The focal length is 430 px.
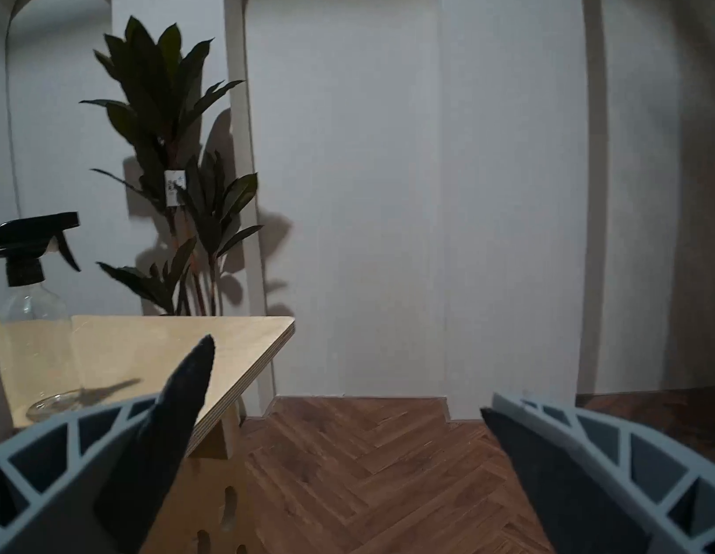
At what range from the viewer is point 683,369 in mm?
1750

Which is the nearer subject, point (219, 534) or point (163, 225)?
point (219, 534)

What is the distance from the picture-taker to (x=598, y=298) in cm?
173.8

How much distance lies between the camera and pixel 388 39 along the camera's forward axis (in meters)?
1.632

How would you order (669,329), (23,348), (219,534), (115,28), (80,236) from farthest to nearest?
(80,236) > (669,329) > (115,28) > (219,534) > (23,348)

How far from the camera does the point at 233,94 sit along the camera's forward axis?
5.244 ft

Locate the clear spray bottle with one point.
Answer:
(33, 301)

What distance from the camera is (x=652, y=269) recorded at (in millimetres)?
1689

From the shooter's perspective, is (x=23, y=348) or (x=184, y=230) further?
(x=184, y=230)

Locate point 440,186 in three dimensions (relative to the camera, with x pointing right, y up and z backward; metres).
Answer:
(0.336, 0.362, -1.720)

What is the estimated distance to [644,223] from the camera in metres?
1.659

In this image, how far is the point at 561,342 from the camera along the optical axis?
159.5cm

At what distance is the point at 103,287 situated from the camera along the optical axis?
1.982m

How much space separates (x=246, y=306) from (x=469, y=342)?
89.1cm

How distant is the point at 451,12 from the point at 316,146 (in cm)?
71.2

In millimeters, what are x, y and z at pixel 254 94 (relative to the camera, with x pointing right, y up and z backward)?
(-429, 764, -1740)

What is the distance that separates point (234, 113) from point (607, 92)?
4.784 feet

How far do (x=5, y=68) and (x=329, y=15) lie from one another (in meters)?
1.654
